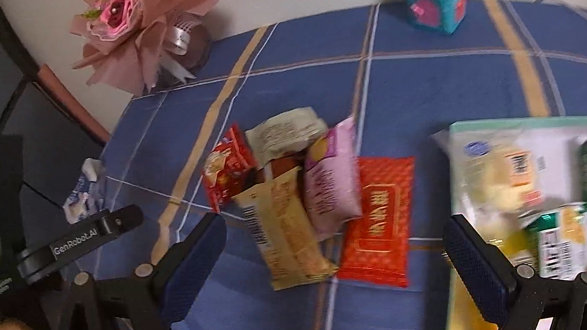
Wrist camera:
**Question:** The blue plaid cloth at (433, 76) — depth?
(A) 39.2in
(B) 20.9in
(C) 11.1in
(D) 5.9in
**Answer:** (C)

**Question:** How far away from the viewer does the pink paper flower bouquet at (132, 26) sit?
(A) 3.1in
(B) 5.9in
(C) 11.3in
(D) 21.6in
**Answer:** (C)

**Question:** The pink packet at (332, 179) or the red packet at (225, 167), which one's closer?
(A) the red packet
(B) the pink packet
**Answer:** (B)

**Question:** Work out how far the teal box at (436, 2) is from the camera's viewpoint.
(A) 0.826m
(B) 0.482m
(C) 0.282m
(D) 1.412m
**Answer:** (C)

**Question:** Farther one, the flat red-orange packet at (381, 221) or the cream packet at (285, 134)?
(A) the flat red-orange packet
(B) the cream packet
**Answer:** (B)

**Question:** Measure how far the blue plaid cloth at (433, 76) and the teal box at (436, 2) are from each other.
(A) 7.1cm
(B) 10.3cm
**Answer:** (B)

